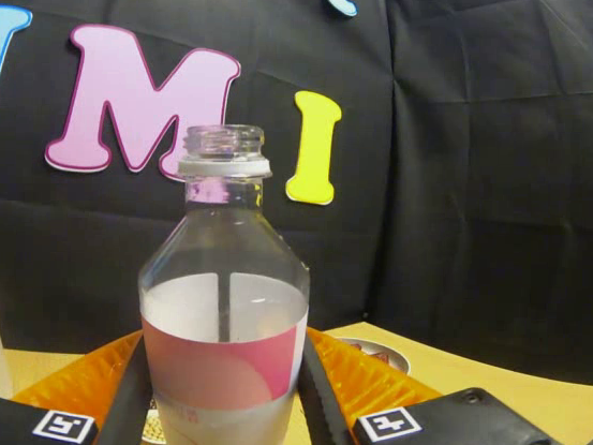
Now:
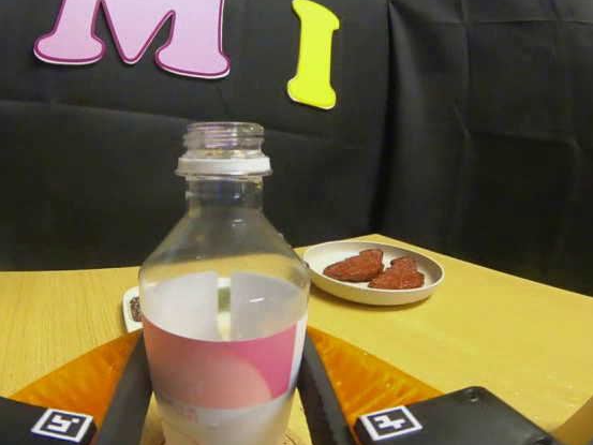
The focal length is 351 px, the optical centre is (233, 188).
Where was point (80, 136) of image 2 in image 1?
[87, 238]
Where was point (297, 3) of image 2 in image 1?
[300, 96]
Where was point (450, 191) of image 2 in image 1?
[444, 275]
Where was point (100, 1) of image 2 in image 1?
[106, 105]
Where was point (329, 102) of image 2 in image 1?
[327, 198]
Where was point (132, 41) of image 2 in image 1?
[137, 148]
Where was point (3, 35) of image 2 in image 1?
[16, 133]
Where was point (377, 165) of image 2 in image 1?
[374, 251]
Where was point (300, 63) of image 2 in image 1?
[300, 161]
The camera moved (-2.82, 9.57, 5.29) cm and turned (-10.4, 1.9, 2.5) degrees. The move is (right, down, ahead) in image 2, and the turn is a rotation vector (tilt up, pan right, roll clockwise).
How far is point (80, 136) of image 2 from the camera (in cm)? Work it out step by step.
Match in image 1: (87, 238)
Lens distortion: too large to triangulate
Depth ~ 48.9 cm
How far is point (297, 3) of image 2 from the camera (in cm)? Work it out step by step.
Match in image 1: (300, 96)
Lens distortion: too large to triangulate
Depth ~ 72.8 cm
